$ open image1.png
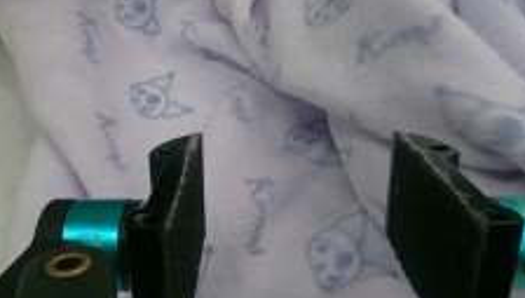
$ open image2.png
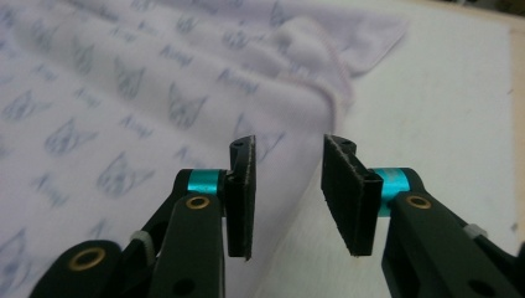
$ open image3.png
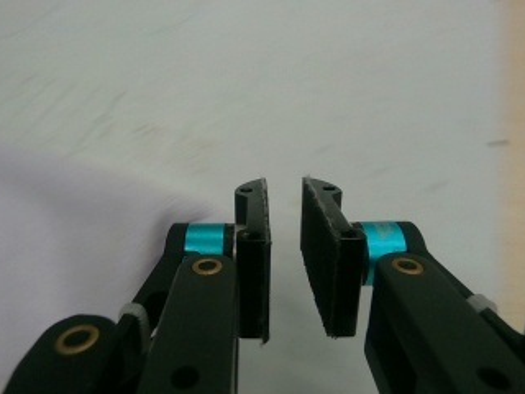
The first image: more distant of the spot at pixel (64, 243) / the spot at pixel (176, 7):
the spot at pixel (176, 7)
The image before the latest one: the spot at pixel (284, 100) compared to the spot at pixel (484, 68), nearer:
the spot at pixel (284, 100)
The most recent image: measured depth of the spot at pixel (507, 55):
20cm
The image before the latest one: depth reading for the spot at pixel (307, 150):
17cm
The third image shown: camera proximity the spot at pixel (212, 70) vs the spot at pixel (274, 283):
the spot at pixel (274, 283)
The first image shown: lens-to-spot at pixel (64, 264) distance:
7cm
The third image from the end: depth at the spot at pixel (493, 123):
17cm
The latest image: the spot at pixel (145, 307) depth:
7cm
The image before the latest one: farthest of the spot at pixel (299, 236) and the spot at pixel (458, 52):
the spot at pixel (458, 52)
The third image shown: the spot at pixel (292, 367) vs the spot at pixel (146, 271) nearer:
the spot at pixel (292, 367)
